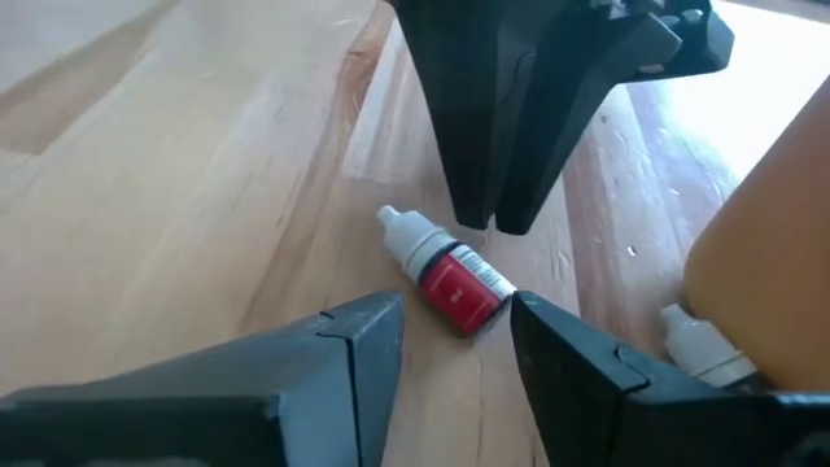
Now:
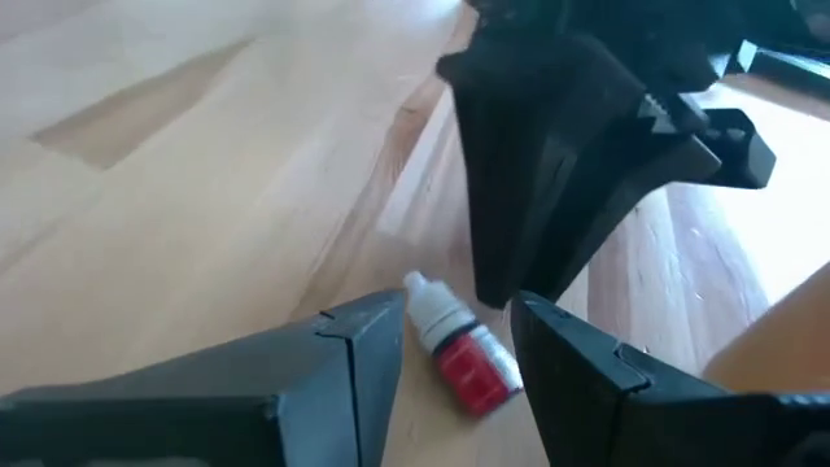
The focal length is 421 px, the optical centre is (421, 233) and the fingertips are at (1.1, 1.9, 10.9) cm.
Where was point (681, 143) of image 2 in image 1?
[639, 22]
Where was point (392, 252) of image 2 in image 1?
[361, 193]
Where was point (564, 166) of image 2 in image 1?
[524, 61]
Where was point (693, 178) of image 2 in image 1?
[655, 63]
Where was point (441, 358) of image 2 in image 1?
[427, 282]
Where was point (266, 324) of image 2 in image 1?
[239, 294]
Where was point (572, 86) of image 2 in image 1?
out of view
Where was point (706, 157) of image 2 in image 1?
[666, 36]
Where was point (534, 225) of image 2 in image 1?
[502, 136]
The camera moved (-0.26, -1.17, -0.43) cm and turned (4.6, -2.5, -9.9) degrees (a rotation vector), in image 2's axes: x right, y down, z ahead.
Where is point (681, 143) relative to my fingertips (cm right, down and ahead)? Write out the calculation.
Match in image 1: (639, 22)
Lens distortion: small
Corrected for the turn = (639, 22) rotated by (-4.6, 2.5, 9.9) degrees = (685, 99)
Shift in y = 99 − 143 = -44 px
Pixels from centre = 99 − 233 = -134 px
Depth = (focal length × move down − pixels from centre × move ahead) ÷ shift = (421 × (-1.17) − (-134) × (-0.43)) ÷ (-44) = (-492.57 − 57.62) ÷ (-44) = -550.19 ÷ (-44) = 12.5 cm
Right of the camera = (x − centre x) × depth ÷ focal length = (681 − 421) × 12.5 ÷ 421 = 7.7 cm
Down from the camera = (y − centre y) × depth ÷ focal length = (143 − 233) × 12.5 ÷ 421 = -2.7 cm
Offset = (right, down, depth) − fingertips = (7.7, -2.7, 12.5) − (1.1, 1.9, 10.9) = (6.6, -4.6, 1.6) cm
Between the fingers? no
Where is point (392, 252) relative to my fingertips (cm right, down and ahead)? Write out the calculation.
Match in image 1: (361, 193)
Lens distortion: small
Corrected for the turn = (361, 193) rotated by (-4.6, 2.5, 9.9) degrees = (385, 219)
Shift in y = 219 − 252 = -33 px
Pixels from centre = 219 − 233 = -14 px
Depth = (focal length × move down − pixels from centre × move ahead) ÷ shift = (421 × (-1.17) − (-14) × (-0.43)) ÷ (-33) = (-492.57 − 6.02) ÷ (-33) = -498.59 ÷ (-33) = 15.1 cm
Right of the camera = (x − centre x) × depth ÷ focal length = (392 − 421) × 15.1 ÷ 421 = -1.0 cm
Down from the camera = (y − centre y) × depth ÷ focal length = (252 − 233) × 15.1 ÷ 421 = 0.7 cm
Offset = (right, down, depth) − fingertips = (-1.0, 0.7, 15.1) − (1.1, 1.9, 10.9) = (-2.1, -1.2, 4.2) cm
Between the fingers? no
